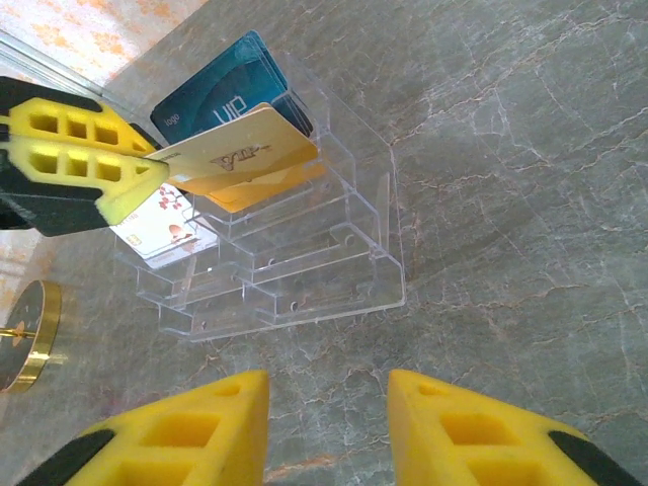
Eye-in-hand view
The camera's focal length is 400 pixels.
Query: Robot self-check: advance 0.3 m in gripper direction; still short of the blue card seen at (244, 78)? Answer yes or no.
Result: No.
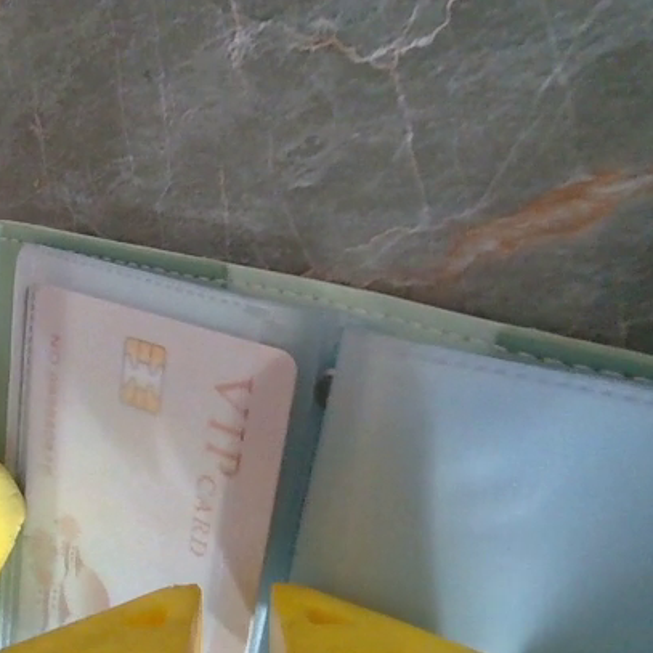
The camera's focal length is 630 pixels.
Query: Robot self-check: advance 0.035 m in gripper direction; still short of the pale credit card seen at (156, 416)? Answer yes or no.
Result: No.
